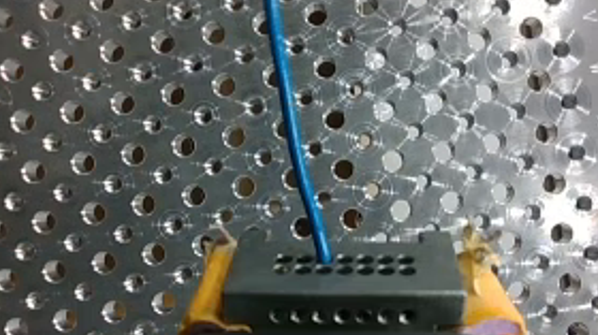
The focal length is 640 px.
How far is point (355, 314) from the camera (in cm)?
10.9
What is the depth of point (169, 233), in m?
0.256
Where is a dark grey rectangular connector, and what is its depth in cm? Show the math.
Pixel: (389, 286)
Endpoints: (227, 281), (460, 281)
Apparent size = 460 - 227 = 233 px
Real size ~ 4.0 cm
Distance = focal length * real size / apparent size = 640 * 4.0 / 233 = 11.0 cm
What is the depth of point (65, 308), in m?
0.258
